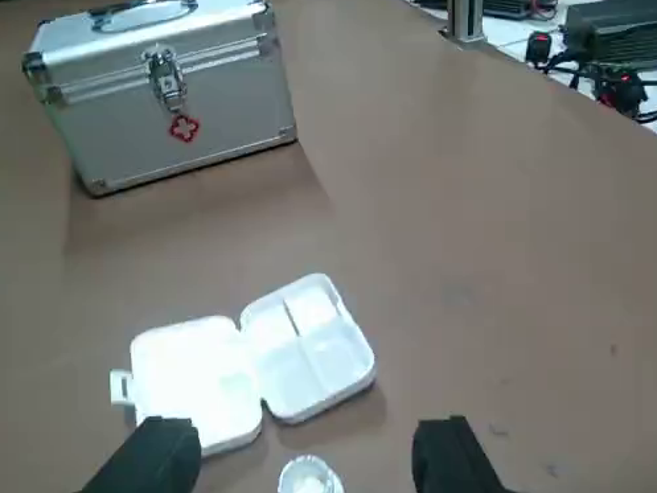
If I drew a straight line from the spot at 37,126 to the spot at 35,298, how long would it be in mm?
429 mm.
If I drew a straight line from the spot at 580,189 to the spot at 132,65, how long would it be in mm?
449 mm.
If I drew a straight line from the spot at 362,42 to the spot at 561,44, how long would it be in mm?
310 mm.
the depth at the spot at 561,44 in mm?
751 mm.
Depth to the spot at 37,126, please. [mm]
785 mm.
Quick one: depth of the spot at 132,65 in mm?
514 mm.
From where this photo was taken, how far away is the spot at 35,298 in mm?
465 mm.
